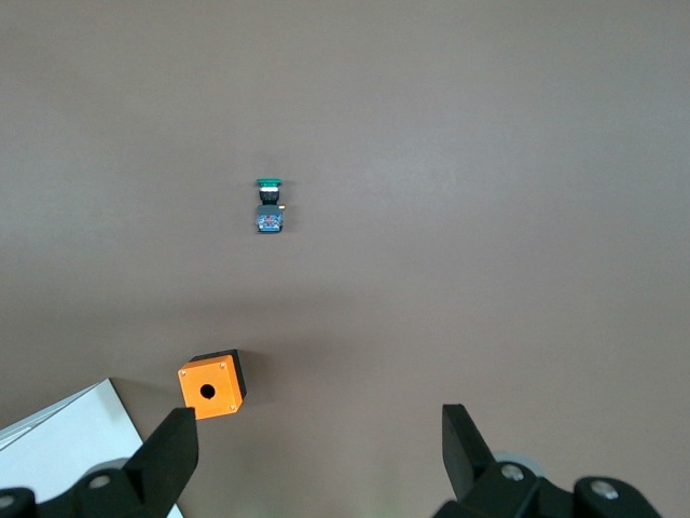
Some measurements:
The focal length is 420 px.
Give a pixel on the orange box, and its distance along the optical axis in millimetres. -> (212, 383), 600 millimeters
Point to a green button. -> (267, 205)
